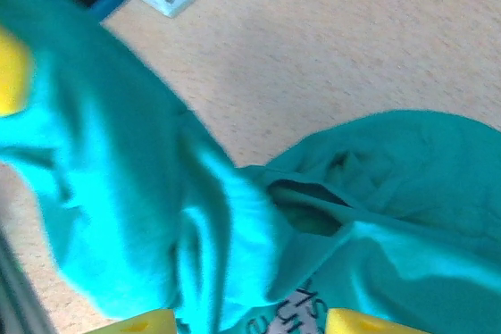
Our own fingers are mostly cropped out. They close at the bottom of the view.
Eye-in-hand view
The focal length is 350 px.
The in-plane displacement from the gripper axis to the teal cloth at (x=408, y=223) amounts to 11.0 centimeters right and 5.1 centimeters down.
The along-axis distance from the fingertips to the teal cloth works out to 14.0 centimeters.
